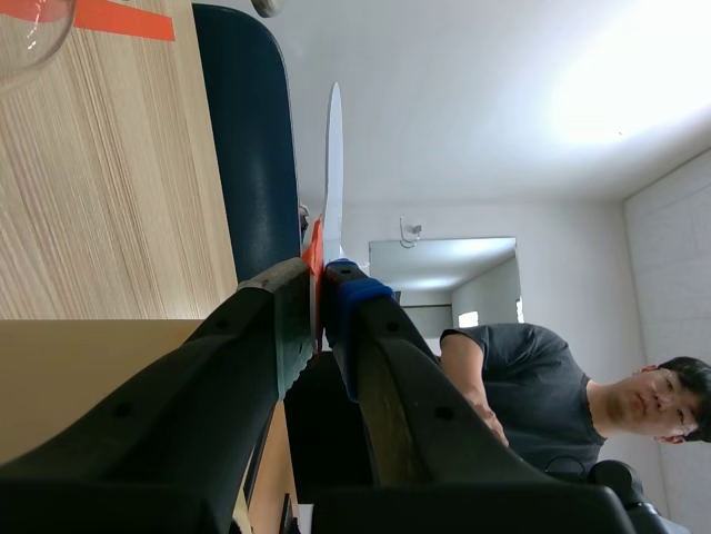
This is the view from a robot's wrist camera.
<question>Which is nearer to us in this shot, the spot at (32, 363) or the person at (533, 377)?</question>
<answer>The spot at (32, 363)</answer>
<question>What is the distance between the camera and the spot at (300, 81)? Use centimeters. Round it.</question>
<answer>Roughly 147 centimeters</answer>
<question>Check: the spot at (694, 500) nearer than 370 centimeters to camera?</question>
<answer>Yes</answer>
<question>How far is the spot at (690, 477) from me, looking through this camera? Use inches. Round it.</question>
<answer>Roughly 86 inches</answer>
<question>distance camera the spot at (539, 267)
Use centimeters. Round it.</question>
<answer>Roughly 259 centimeters</answer>
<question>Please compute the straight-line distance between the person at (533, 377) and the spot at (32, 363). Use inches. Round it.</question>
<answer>Roughly 46 inches</answer>
